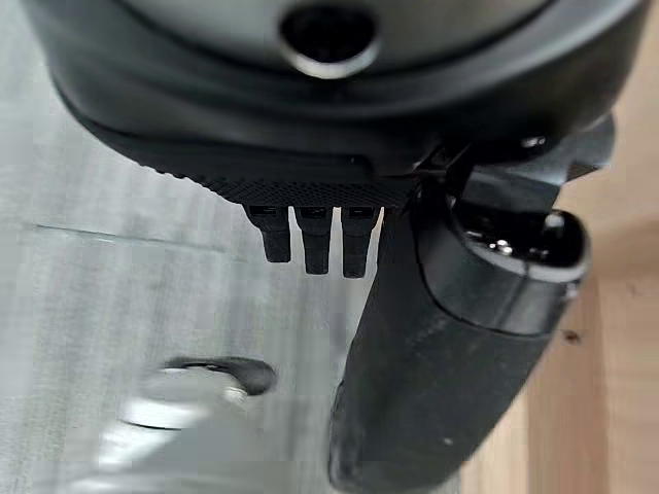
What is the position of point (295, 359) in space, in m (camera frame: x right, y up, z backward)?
(-0.094, -0.190, -0.595)

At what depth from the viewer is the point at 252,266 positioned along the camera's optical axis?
23.80 inches

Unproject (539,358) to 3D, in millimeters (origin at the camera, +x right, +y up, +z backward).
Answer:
(38, -19, -62)

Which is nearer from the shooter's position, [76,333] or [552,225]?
[552,225]

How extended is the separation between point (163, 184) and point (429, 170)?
2.122 feet

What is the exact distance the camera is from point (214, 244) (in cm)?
59.3

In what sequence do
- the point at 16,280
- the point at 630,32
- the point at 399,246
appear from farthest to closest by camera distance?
the point at 16,280 > the point at 399,246 > the point at 630,32

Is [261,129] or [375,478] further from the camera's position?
[375,478]

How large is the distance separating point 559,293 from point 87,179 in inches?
28.28

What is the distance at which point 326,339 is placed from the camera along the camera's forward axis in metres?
0.618

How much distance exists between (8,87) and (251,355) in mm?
649

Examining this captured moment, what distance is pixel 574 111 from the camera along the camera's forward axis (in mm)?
50

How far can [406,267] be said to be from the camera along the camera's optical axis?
0.063m

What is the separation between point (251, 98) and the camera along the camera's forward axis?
49mm

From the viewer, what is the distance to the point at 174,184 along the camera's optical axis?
0.593m

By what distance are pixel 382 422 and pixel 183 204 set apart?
0.620m

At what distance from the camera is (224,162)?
62mm

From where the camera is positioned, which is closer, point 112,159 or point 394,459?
point 394,459

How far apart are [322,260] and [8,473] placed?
642 mm

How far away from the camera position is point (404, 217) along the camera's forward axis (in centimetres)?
6.7

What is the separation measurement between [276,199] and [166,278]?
560mm

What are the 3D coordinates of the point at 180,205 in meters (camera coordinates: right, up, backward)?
(-0.308, 0.103, -0.589)

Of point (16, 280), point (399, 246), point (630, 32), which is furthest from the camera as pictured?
point (16, 280)
